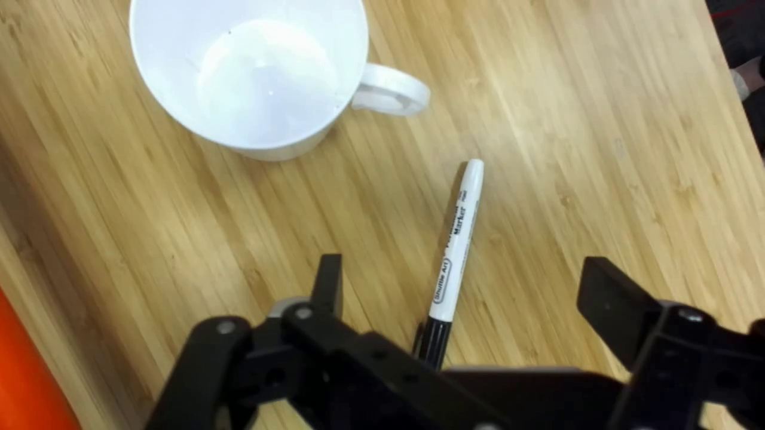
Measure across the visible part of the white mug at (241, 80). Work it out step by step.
Actual span ≈ 8.8 cm
Edge pixels: (144, 80), (418, 80)
Span in the image = 418 - 144 = 274 px
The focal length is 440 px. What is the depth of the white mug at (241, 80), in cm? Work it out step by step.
Depth = focal length × actual span / span in the image = 440 × 8.8 / 274 = 14.1 cm
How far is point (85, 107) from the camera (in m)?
0.201
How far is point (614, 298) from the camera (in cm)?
13.7
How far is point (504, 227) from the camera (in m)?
0.242
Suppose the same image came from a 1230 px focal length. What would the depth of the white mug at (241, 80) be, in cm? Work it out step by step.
Depth = focal length × actual span / span in the image = 1230 × 8.8 / 274 = 39.5 cm
